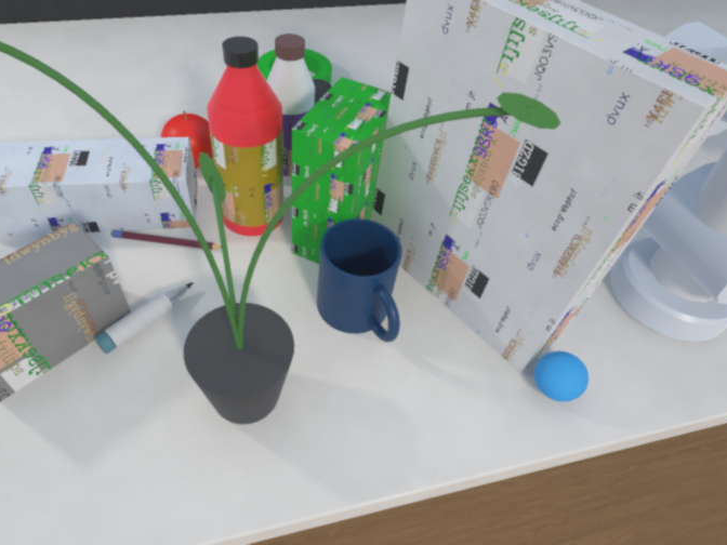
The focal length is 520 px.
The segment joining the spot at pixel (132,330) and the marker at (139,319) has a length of 1.1cm.
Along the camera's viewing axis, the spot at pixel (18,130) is 62.3cm out.
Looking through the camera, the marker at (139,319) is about 44.8cm away.
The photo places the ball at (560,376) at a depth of 43.6cm.
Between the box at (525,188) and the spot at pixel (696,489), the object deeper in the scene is the spot at pixel (696,489).
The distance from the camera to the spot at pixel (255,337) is 38.4cm.
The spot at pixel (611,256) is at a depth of 38.8cm.
